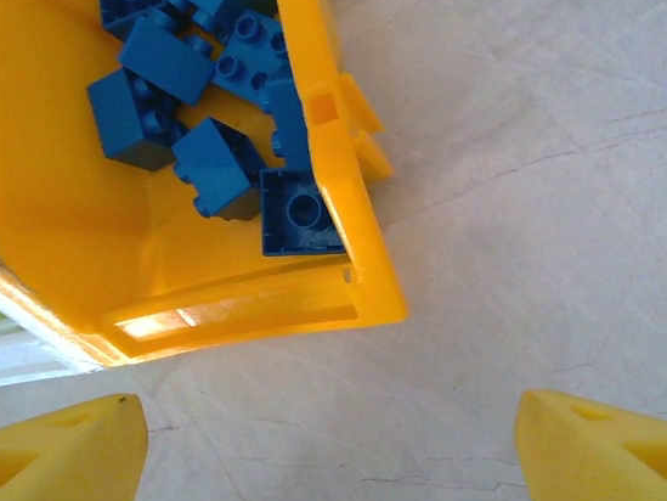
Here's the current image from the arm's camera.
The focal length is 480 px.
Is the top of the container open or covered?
The top is open, so its contents can be seen.
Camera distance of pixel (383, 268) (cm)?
13.7 cm
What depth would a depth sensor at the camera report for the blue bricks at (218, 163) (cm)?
16.9 cm
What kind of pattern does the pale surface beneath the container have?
It has a marbled pattern with thin, darker veins running across it.
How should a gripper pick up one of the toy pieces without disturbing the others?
Grip opposite sides, then lift straight out.
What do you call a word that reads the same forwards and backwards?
A palindrome
